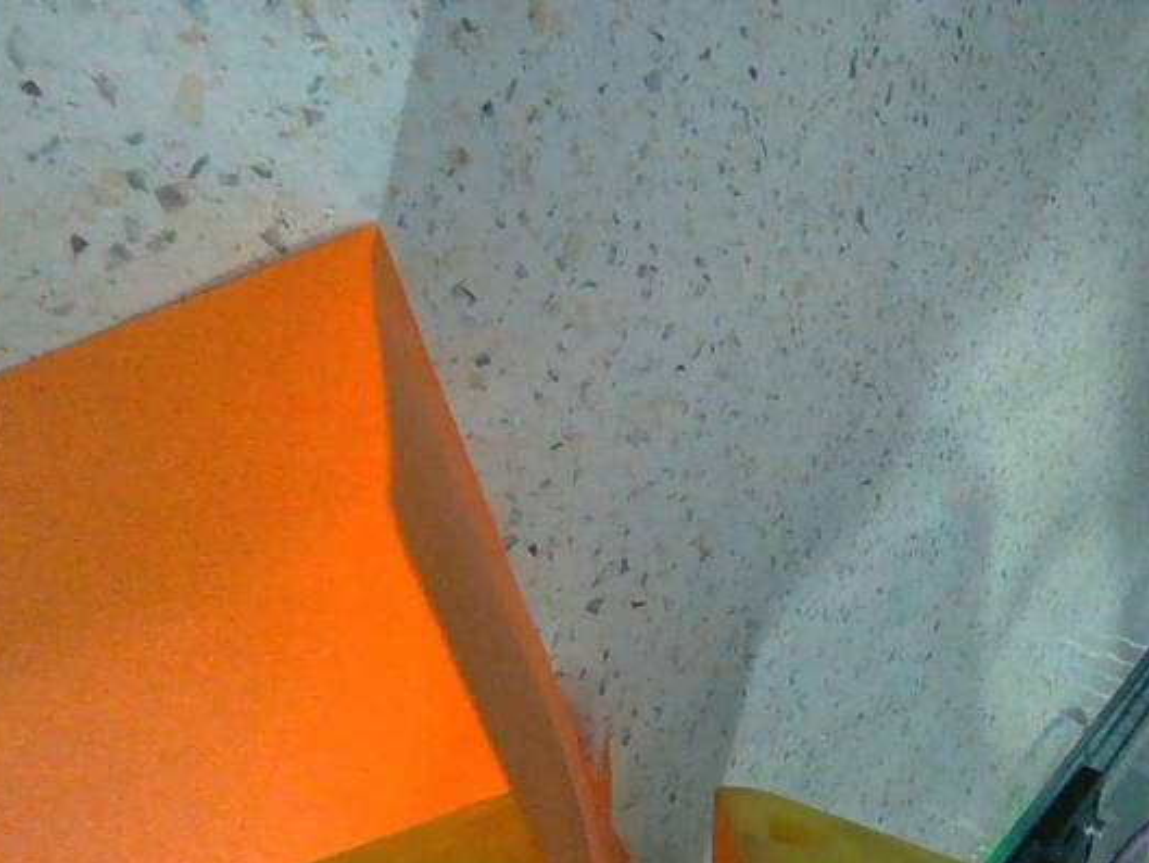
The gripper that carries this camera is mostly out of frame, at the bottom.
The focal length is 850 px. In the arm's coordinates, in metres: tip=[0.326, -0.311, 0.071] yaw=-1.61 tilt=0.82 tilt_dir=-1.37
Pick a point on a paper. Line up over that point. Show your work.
Paper: pixel (153, 653)
Spot straight below the gripper: (382, 668)
Error right in the picture ≈ -0.030 m
Error up in the picture ≈ 0.012 m
Picture right, in the arm's axes = (cos(yaw), sin(yaw)) = (cos(-1.61), sin(-1.61)) = (-0.039, -0.999)
Picture up, in the arm's axes = (-sin(yaw), cos(yaw)) = (0.999, -0.039)
Move = error right × picture right + error up × picture up = -0.030 × (-0.039, -0.999) + 0.012 × (0.999, -0.039) = (0.013, 0.030) m
New position = tip + move = (0.326, -0.311) + (0.013, 0.030) = (0.339, -0.281) m
Distance to move = √(0.013² + 0.030²) = 0.033 m
Lined up to begin with (within 0.02 m)? 0.033 ≥ 0.02, so no
